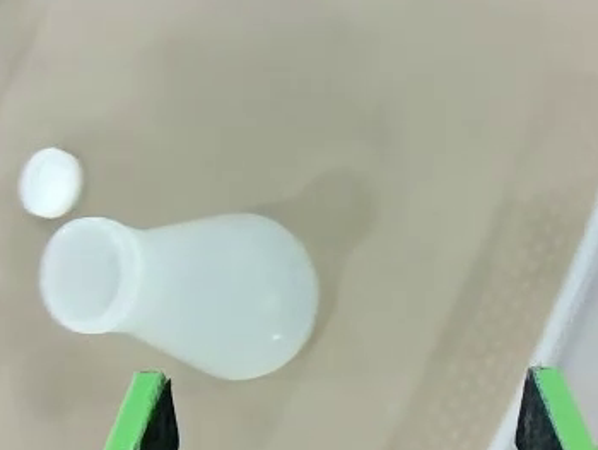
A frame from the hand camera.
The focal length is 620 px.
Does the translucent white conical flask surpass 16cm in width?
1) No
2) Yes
1
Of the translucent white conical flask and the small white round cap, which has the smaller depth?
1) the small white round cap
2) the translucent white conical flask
2
